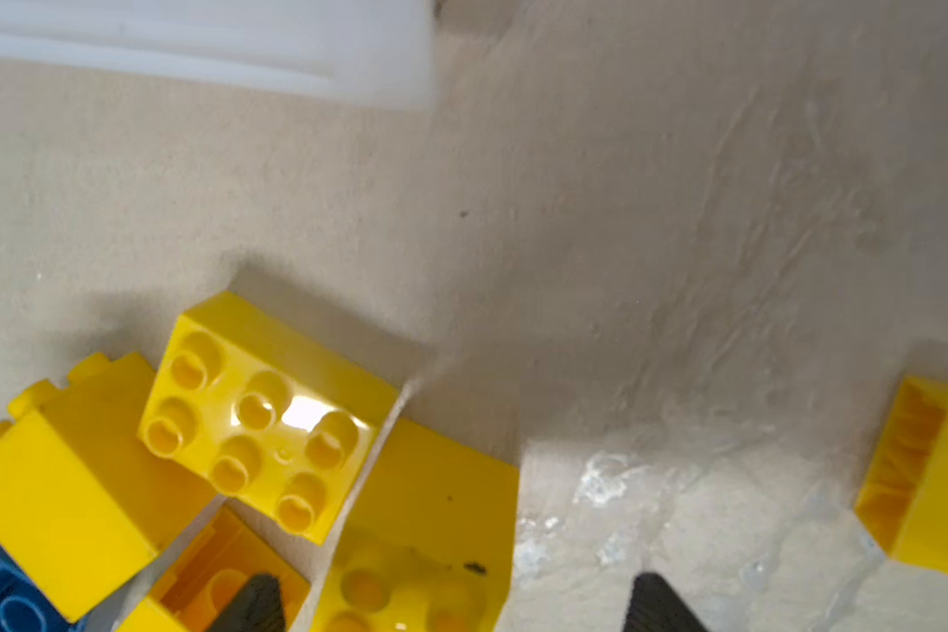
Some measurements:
Q1. Looking at the image, how far left or right of the fingertips is the yellow square lego seen at column 416, row 581?
A1. left 0.006 m

Q2. How far must I push the gripper forward so the fingertips line up with the yellow square lego seen at column 416, row 581?
A2. 0.008 m

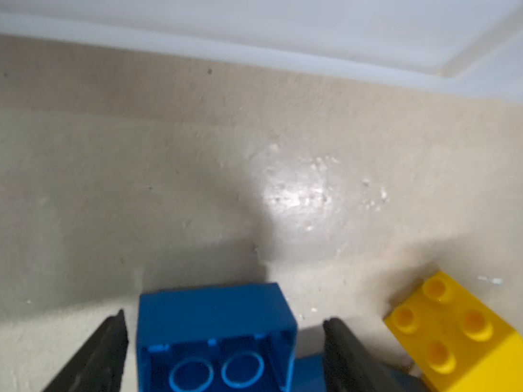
Q3. Looking at the image, how far left or right of the fingertips is the yellow brick seen at column 463, row 349?
A3. right 0.083 m

Q4. How far must I push the gripper forward so the fingertips line up with the yellow brick seen at column 463, row 349?
A4. 0.008 m

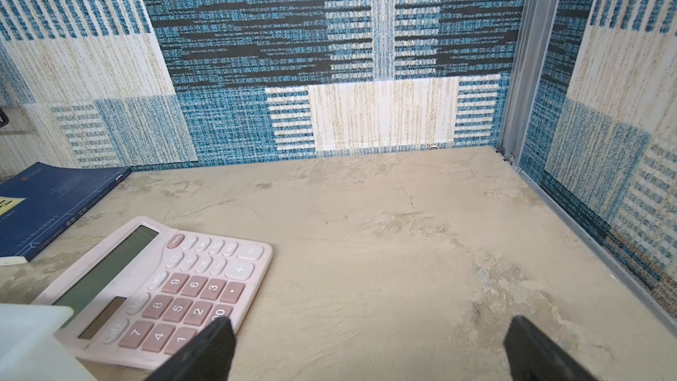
Q5. Looking at the image, how far left or right of the fingertips is the calculator seen at column 158, row 288?
A5. left 0.178 m

Q6. How far must I push the gripper forward so the fingertips line up with the calculator seen at column 158, row 288?
A6. 0.113 m

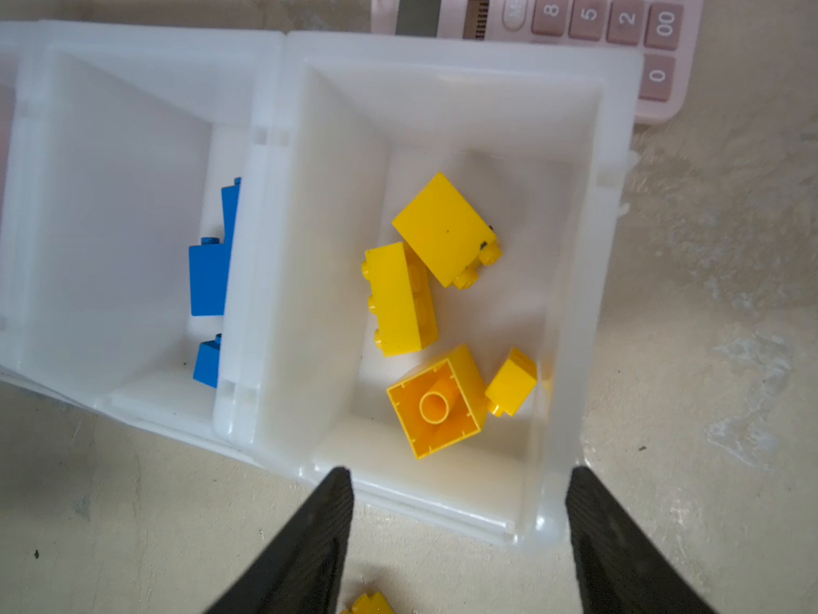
Q7. Looking at the image, how far left or right of the fingertips is the pink calculator seen at column 564, row 21?
A7. right 0.050 m

Q8. How far must I push the gripper forward so the fingertips line up with the yellow bin seen at column 335, row 234?
A8. 0.092 m

